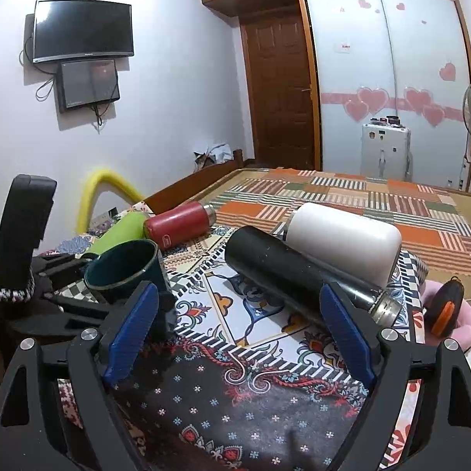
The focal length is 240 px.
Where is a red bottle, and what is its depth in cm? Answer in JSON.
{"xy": [185, 223], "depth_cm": 40.1}
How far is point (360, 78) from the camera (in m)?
1.561
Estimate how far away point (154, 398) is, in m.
0.162
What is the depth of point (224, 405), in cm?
15.7
